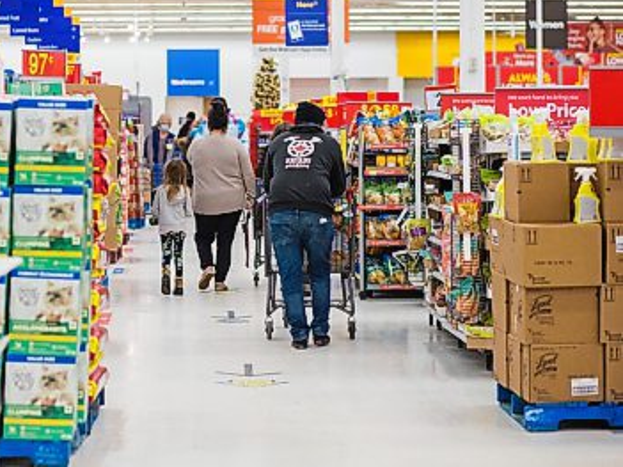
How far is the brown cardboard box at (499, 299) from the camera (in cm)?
704.7
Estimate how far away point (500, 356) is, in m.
7.04
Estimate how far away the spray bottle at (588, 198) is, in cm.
660.5
